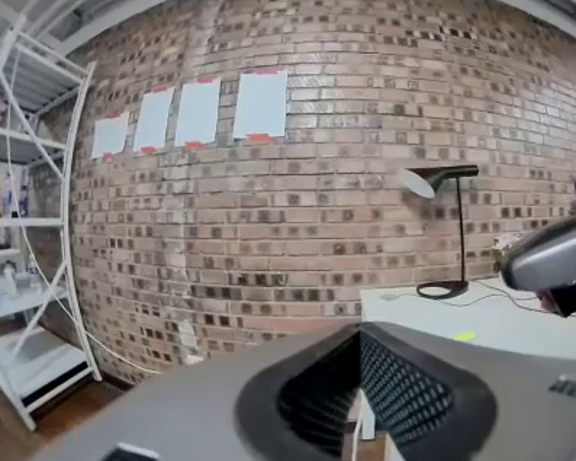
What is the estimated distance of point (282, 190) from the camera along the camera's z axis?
0.818 meters

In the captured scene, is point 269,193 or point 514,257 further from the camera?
point 269,193

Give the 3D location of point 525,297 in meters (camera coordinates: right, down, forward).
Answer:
(0.715, 0.241, 0.412)

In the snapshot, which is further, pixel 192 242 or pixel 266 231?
pixel 192 242

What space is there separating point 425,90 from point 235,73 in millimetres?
810

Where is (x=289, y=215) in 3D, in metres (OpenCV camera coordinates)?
(0.004, -0.056, 0.818)

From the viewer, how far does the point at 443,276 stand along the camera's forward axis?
2.287 ft

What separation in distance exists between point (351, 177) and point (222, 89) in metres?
0.671

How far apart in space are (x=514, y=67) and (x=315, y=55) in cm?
100.8

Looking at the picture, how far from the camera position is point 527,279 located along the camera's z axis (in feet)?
0.265

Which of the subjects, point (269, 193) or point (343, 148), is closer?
point (343, 148)

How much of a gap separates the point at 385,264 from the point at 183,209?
0.832m

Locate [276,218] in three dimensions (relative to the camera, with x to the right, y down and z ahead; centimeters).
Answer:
(-4.4, -4.6, 82.9)

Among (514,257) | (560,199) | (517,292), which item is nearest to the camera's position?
(514,257)

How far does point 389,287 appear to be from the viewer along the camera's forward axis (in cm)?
75.0

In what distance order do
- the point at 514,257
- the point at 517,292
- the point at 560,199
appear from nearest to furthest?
the point at 514,257 → the point at 517,292 → the point at 560,199

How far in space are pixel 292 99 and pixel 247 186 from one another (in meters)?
0.382

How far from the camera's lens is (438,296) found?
0.578 m

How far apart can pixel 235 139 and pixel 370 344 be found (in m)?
0.896

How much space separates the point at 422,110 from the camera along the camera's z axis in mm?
670

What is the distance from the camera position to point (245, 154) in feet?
2.766

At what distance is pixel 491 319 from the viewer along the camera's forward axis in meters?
0.381

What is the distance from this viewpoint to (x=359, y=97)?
0.728 meters
